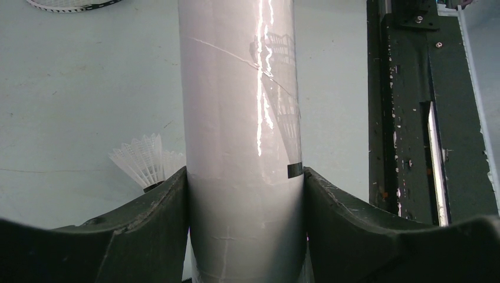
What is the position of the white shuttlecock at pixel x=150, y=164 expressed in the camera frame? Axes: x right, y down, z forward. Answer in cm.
(-11.8, 2.6, 29.5)

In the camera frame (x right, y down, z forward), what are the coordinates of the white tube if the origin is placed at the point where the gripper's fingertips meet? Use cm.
(-0.2, -2.9, -4.4)

